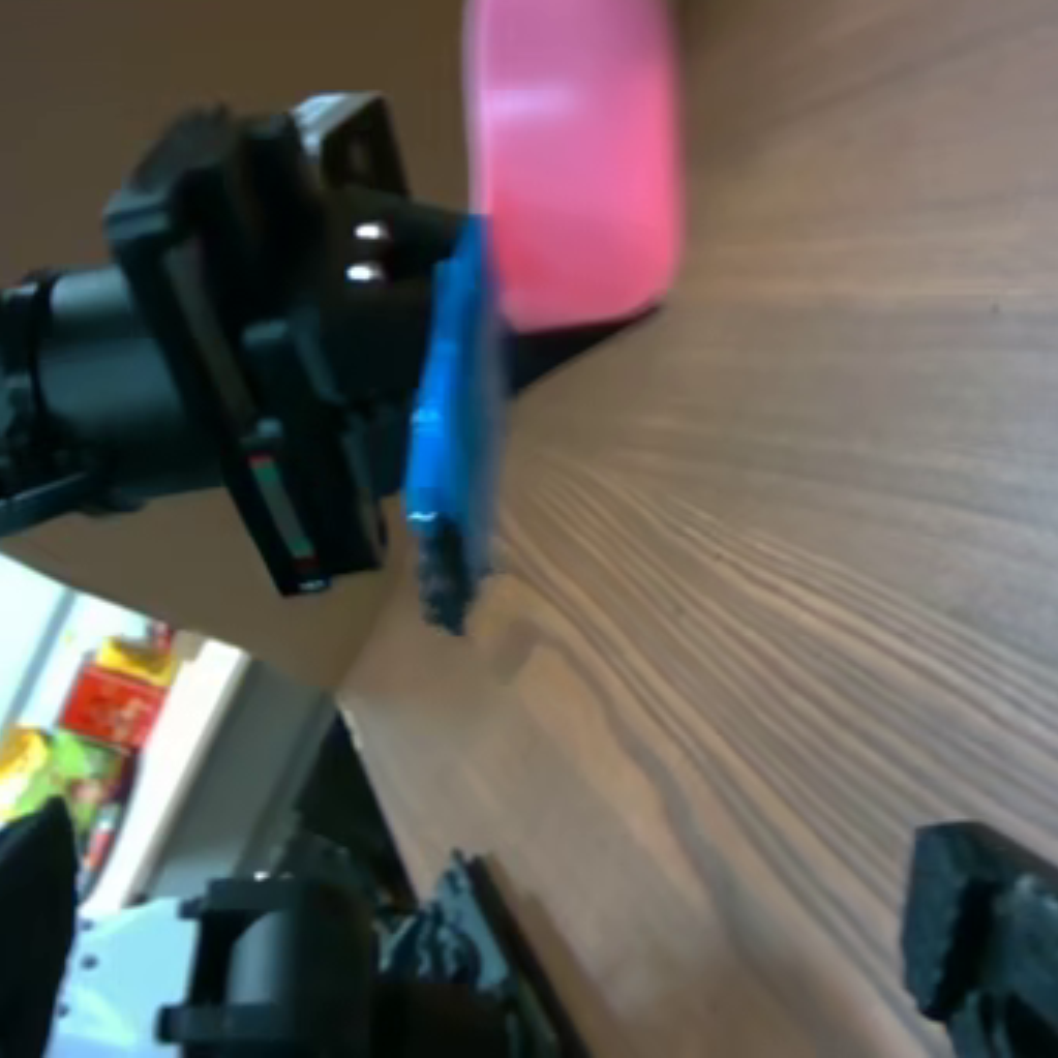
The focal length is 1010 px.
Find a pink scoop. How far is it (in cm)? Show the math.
Position in the image: (569, 48)
Edge pixels: (469, 141), (676, 132)
Apparent size = sqrt((676 - 469)**2 + (141 - 132)**2) = 207 px
Real size ~ 3.7 cm
Depth = focal length * real size / apparent size = 1010 * 3.7 / 207 = 18.1 cm
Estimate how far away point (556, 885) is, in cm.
49.9
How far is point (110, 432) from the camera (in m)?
0.21
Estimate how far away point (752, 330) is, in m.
0.56
